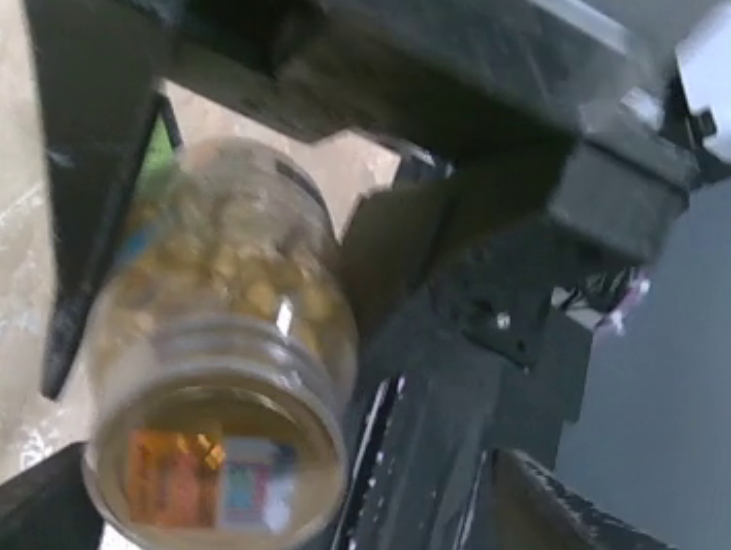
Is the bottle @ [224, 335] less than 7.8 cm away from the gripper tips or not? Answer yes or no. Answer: Yes.
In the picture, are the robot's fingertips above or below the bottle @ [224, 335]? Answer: Below.
